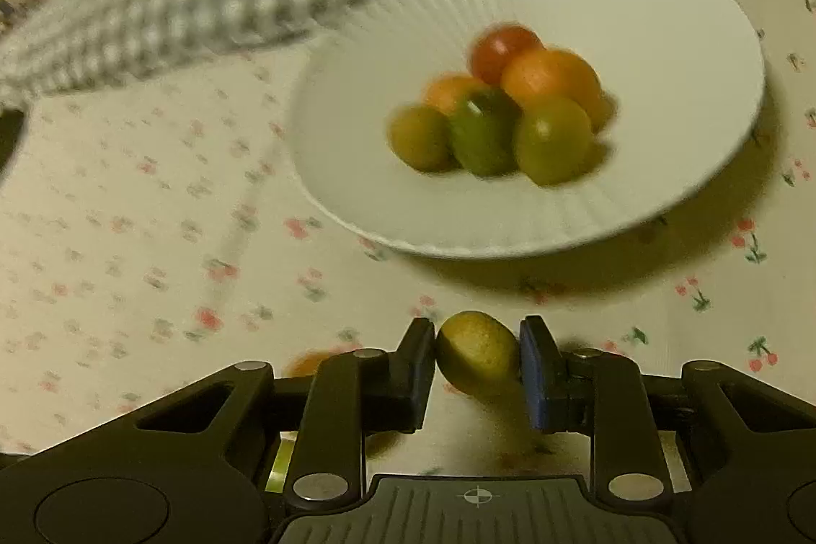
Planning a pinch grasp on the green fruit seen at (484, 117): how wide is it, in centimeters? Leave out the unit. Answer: 2.5
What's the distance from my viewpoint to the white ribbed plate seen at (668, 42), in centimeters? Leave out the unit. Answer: 23.6
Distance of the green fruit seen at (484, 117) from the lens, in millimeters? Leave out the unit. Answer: 204
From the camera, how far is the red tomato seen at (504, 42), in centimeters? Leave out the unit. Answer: 23.9
